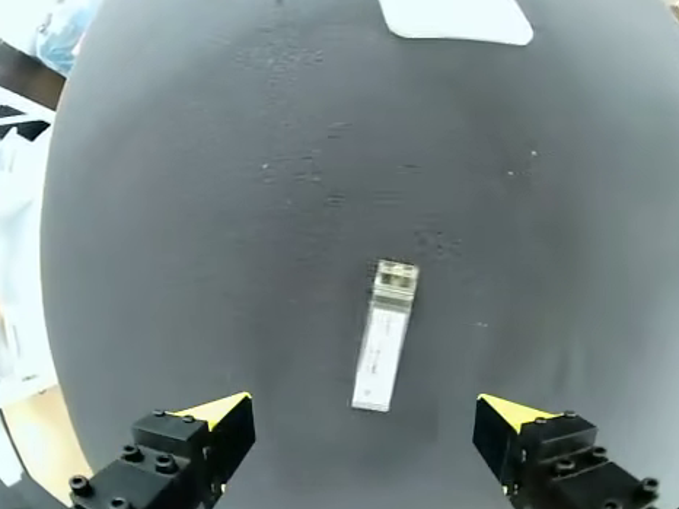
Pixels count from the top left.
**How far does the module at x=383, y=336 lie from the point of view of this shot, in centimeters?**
11

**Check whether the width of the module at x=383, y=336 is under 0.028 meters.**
yes

